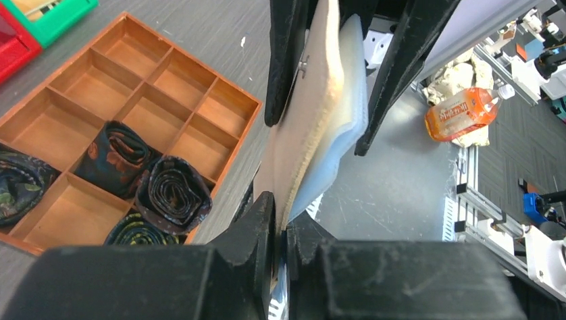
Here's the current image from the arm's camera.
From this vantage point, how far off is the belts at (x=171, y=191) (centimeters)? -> 40.5 centimetres
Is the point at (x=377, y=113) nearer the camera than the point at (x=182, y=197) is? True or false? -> true
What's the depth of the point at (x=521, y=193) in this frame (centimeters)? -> 268.3 centimetres
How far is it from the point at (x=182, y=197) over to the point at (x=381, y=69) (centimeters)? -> 34.0 centimetres
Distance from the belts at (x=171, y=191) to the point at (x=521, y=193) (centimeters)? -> 329.5 centimetres
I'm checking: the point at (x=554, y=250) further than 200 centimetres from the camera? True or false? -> false
